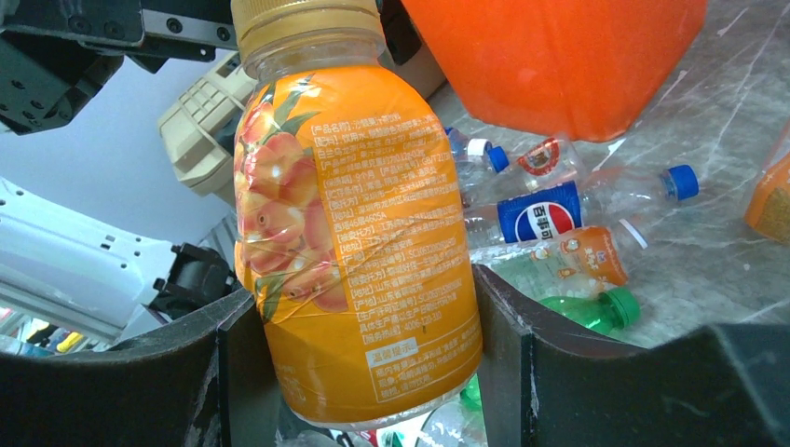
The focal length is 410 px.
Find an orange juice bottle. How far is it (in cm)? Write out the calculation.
Position in the image: (355, 269)
Opposite edges: (239, 224), (458, 190)
Size in the image = sqrt((458 - 239)^2 + (224 - 190)^2) = 222 px
Physical size ≈ 5.5 cm
Distance = focal length * physical size / size in the image = 410 * 5.5 / 222 = 10.2 cm
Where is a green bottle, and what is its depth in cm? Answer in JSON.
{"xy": [605, 314], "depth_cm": 32.5}
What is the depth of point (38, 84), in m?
0.225
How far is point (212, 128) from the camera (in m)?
0.503
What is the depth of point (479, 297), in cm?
11.0
